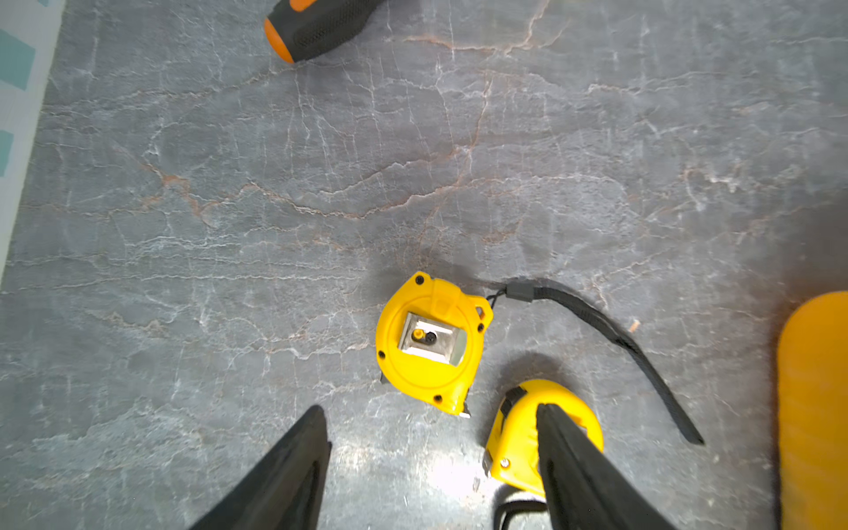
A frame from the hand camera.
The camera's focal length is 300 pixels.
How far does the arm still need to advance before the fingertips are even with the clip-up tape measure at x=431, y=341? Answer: Around 5.7 cm forward.
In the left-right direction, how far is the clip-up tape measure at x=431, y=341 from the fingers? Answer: It's 0.2 cm right.
